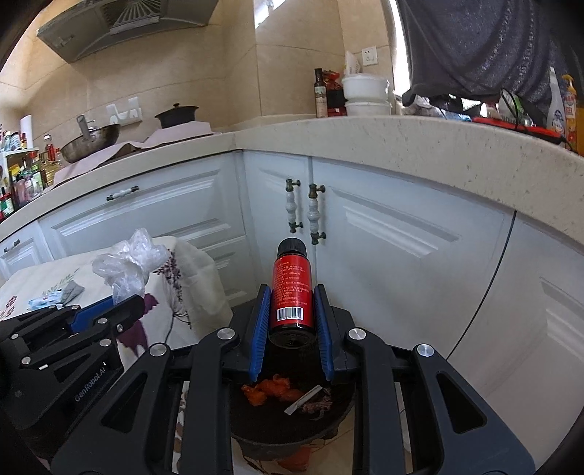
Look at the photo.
What's the camera's distance to the red bottle at [291, 312]?
approx. 10.2 cm

To pick up the red bottle at [291, 312], how wide is it across?
approx. 2.1 cm

